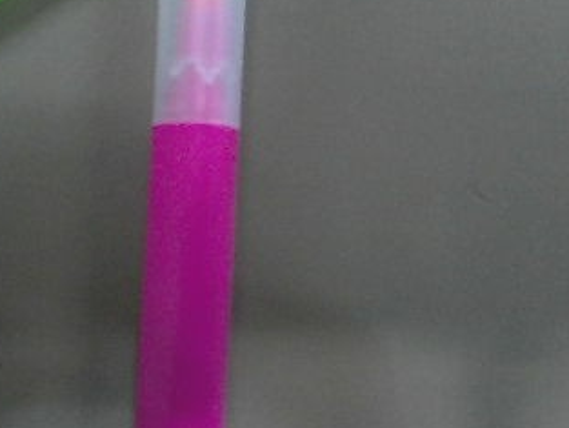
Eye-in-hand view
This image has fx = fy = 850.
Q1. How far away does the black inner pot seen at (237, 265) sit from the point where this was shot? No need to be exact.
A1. not in frame

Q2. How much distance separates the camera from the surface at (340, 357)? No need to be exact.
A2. 16 cm

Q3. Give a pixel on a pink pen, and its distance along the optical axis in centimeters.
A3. (186, 343), 14 cm

